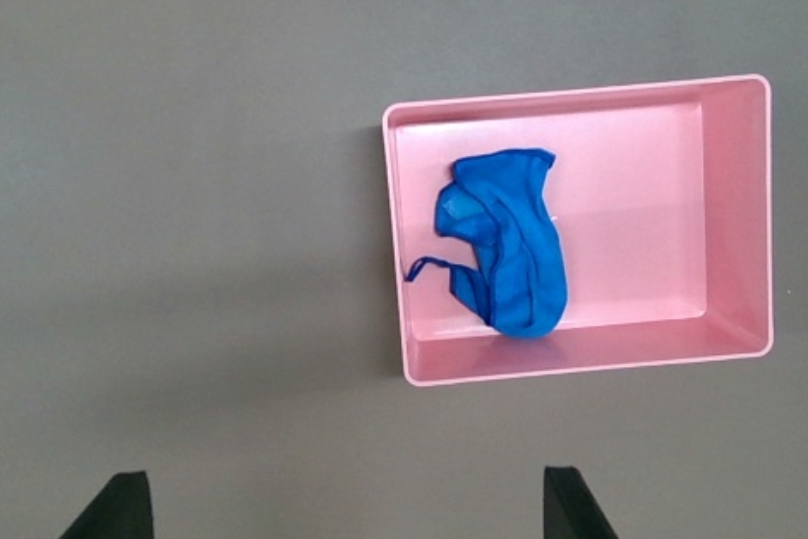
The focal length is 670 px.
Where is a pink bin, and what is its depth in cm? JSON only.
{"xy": [656, 193], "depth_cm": 65.5}
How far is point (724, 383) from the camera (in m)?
0.678
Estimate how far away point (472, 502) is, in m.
0.695
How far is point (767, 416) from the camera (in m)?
0.683
